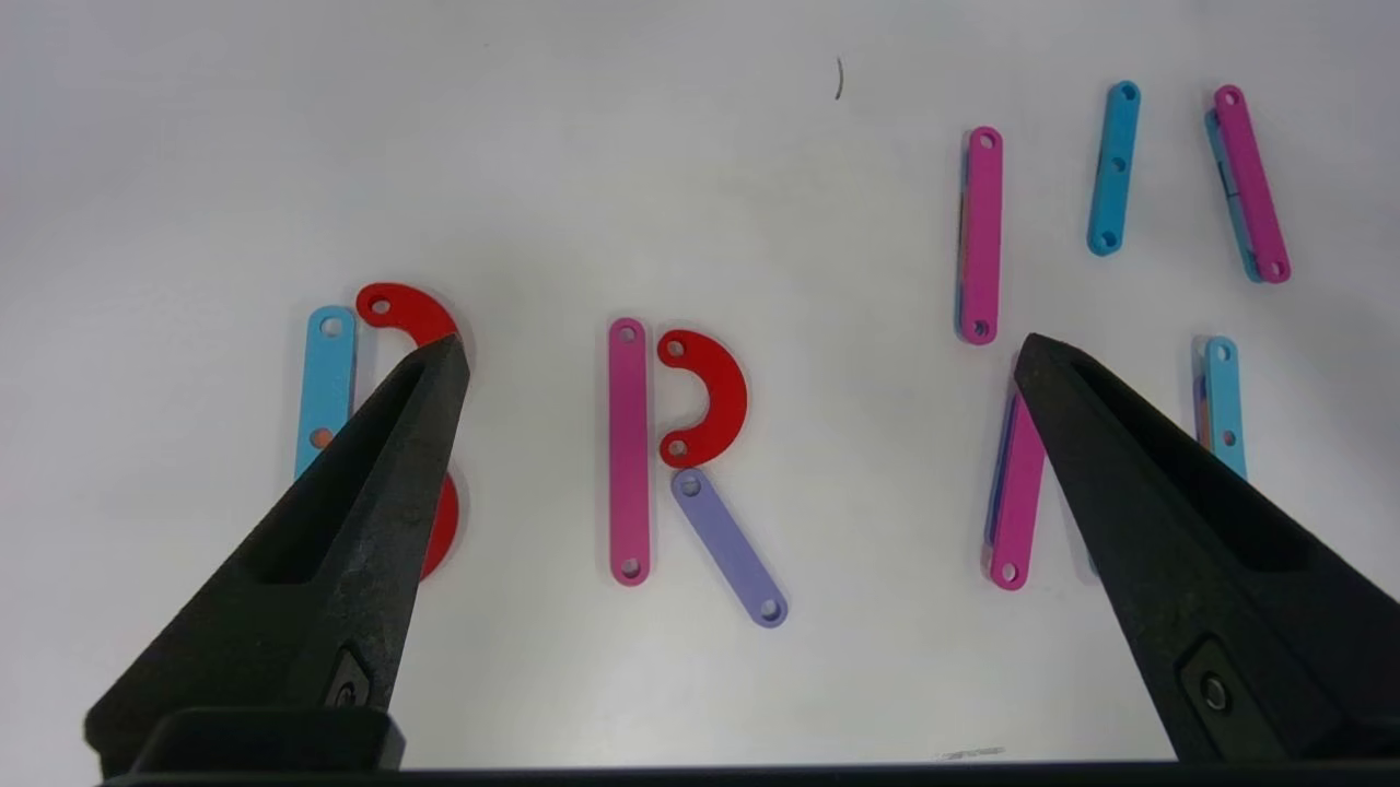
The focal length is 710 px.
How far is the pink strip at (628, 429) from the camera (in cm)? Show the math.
Actual size: about 13.0 cm
Edge pixels: (628, 318), (630, 585)
Apparent size = sqrt((630 - 628)^2 + (585 - 318)^2) = 267 px
Depth = focal length * actual size / apparent size = 710 * 13.0 / 267 = 34.6 cm
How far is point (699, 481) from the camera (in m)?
0.346
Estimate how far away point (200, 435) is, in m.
0.314
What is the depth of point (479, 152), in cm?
36.1
